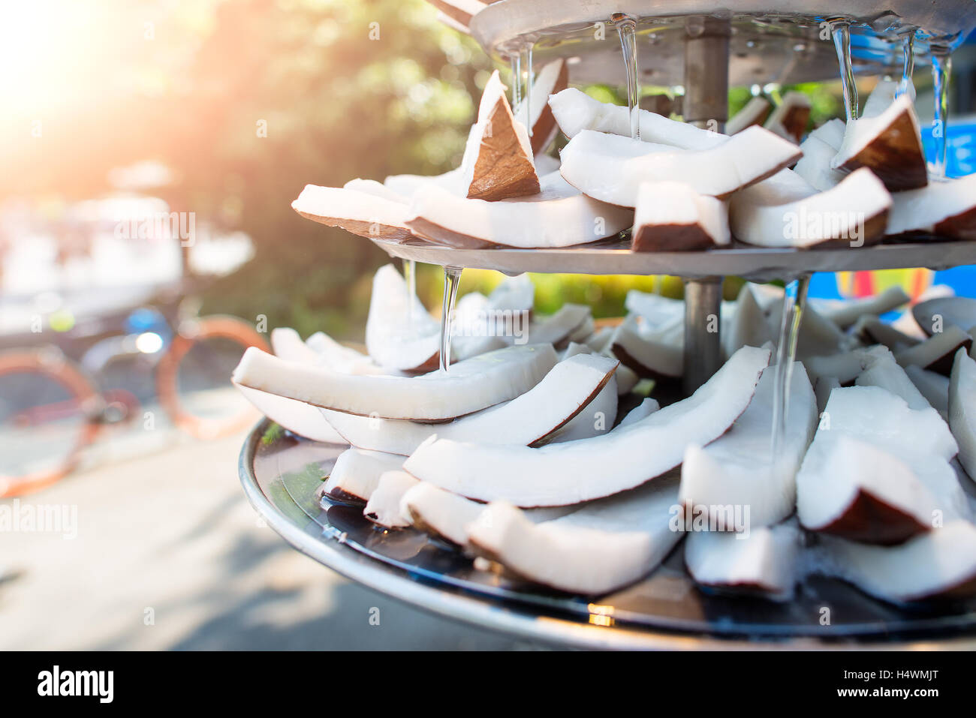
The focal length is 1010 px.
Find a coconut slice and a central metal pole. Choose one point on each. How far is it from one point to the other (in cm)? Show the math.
Coconut slice: at (594, 452), depth: about 30.4 cm
Central metal pole: at (709, 118), depth: about 42.3 cm
Offset in the image plane: about 14.3 cm
Depth offset = 42.3 - 30.4 = 11.9 cm
Total distance = sqrt(offset in the image plane^2 + depth offset^2) = sqrt(14.3^2 + 11.9^2) = 18.6 cm
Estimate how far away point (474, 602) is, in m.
0.267
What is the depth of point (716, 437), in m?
0.303
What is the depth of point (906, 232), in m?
0.292
